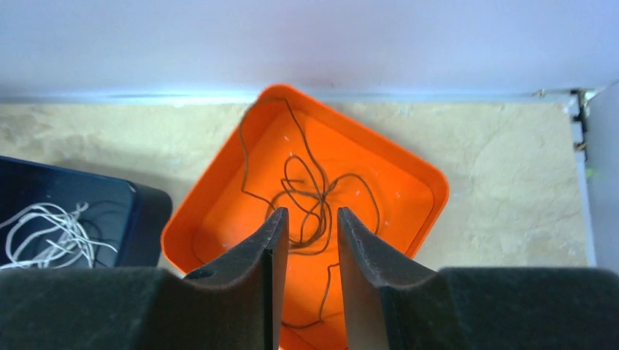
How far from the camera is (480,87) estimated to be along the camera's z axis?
0.32m

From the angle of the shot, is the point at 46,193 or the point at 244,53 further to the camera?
the point at 46,193

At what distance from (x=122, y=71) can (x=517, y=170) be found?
1.318 feet

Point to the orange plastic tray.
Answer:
(431, 182)

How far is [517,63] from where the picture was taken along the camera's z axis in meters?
0.27

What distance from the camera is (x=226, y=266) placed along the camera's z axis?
0.259 feet

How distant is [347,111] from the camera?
0.33m

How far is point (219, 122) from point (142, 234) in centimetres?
13.7

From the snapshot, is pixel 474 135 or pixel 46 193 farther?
pixel 46 193

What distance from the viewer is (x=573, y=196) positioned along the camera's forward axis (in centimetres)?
29.0

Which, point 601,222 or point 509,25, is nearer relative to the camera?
point 509,25

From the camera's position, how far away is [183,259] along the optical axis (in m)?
0.28

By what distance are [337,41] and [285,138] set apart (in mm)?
112

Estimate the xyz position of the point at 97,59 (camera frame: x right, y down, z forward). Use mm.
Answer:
(-207, -115, 298)

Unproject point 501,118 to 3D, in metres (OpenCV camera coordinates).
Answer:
(0.184, -0.061, 0.312)

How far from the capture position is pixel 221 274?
70 millimetres

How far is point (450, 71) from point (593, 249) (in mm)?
205

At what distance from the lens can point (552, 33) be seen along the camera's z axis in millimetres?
236
